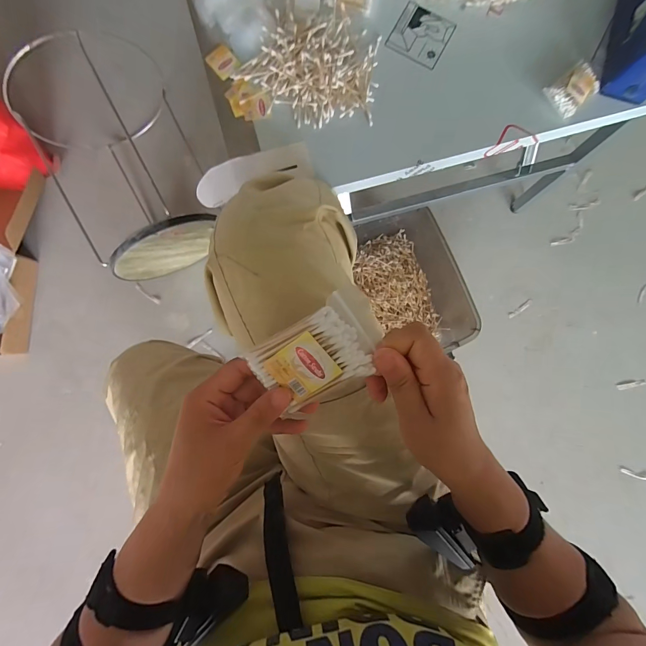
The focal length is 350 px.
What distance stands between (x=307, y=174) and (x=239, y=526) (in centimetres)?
49.2

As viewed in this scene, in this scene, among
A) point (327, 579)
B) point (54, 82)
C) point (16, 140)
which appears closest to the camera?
point (327, 579)

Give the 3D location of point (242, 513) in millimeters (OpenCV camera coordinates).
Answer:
(-94, 221, 402)

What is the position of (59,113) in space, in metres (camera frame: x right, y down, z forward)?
(-0.776, -0.618, 1.025)

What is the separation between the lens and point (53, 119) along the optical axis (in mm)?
1046

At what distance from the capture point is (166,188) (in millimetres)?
1076

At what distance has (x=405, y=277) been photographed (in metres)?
0.919

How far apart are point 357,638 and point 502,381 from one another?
90.0 cm

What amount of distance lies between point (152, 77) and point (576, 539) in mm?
1661

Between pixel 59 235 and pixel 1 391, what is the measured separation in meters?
0.453

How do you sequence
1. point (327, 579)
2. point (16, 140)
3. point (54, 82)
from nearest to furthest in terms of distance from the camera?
point (327, 579) → point (16, 140) → point (54, 82)

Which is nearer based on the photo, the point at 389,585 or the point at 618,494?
the point at 389,585

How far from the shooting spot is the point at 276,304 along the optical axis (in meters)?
0.306

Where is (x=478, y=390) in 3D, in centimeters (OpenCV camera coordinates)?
(44.4, 19.3, 99.0)

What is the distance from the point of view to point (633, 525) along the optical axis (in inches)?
35.75

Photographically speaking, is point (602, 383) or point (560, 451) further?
point (602, 383)

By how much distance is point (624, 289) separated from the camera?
1009 millimetres

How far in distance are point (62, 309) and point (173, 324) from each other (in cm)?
29.8

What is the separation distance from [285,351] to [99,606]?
0.226m

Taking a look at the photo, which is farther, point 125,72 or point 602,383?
point 602,383

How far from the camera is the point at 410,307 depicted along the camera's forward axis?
932 mm

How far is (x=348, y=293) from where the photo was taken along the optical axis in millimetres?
337

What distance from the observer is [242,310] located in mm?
311
